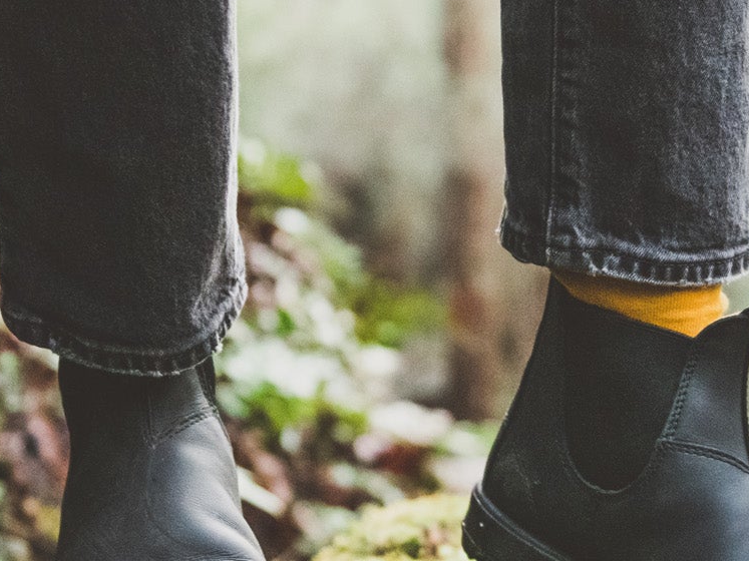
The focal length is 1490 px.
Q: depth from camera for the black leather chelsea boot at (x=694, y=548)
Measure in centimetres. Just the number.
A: 71.8
